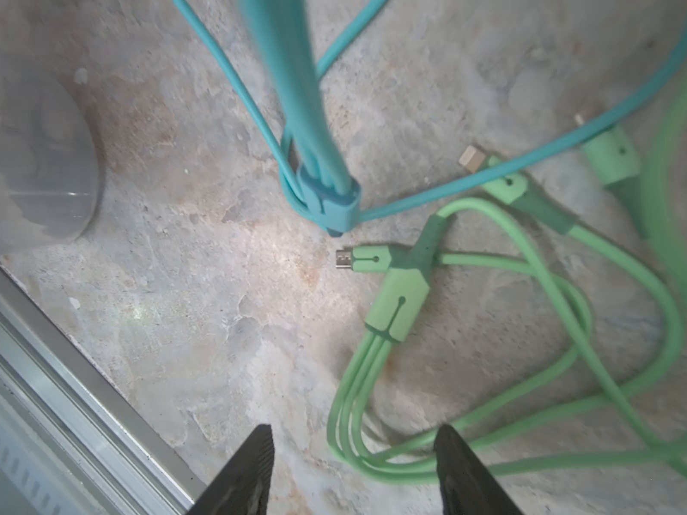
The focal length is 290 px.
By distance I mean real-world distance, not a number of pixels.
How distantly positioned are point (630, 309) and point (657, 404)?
32 mm

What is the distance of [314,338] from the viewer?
0.126 metres

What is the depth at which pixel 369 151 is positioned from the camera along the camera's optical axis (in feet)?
0.352

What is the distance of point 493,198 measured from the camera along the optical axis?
0.095m

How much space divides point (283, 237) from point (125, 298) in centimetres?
10.2

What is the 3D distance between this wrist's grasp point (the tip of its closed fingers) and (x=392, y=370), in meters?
0.032

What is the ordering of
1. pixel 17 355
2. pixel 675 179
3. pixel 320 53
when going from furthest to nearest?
1. pixel 17 355
2. pixel 320 53
3. pixel 675 179

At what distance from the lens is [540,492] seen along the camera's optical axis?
0.343 ft

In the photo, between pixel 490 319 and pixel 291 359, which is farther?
pixel 291 359

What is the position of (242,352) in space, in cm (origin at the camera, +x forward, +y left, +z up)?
(13.9, 4.8, -4.3)

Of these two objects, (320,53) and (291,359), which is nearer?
(320,53)

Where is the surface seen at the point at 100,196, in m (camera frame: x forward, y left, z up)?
(0.152, 0.123, 0.028)

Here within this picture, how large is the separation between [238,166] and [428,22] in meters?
0.084

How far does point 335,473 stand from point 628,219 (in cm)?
14.7

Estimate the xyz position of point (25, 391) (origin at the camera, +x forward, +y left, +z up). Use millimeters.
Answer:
(197, 214, -84)

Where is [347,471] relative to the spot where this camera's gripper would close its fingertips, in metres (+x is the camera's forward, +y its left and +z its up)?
(0.038, 0.002, -0.038)

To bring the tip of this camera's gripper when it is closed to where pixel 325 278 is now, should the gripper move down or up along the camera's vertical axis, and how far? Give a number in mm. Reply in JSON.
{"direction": "up", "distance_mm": 47}

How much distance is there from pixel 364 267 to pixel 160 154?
0.347 ft

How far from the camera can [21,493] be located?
220 millimetres

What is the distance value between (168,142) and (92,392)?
15.3cm

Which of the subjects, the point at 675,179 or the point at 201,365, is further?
the point at 201,365

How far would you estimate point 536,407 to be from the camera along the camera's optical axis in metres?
0.101

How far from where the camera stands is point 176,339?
15.1 cm

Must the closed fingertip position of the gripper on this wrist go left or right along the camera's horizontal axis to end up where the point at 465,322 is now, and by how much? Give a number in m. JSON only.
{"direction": "right", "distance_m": 0.042}

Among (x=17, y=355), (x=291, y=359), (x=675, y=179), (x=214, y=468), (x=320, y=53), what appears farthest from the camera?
(x=17, y=355)

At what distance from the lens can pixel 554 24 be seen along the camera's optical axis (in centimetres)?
8.6

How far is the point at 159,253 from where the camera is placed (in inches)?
5.72
